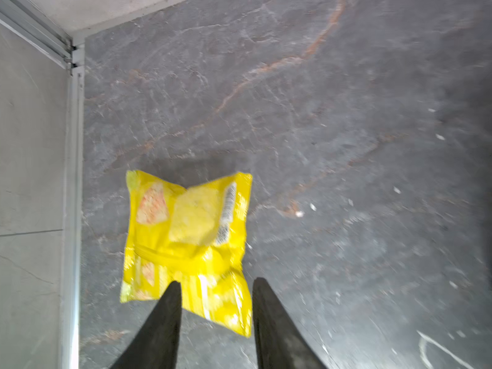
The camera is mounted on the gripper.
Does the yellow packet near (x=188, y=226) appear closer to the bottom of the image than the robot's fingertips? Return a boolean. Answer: false
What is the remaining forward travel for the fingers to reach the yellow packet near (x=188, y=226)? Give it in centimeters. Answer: approx. 8.1cm
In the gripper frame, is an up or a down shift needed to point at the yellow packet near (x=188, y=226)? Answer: down
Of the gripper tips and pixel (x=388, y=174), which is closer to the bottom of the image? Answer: the gripper tips
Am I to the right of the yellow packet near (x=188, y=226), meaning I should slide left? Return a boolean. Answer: true
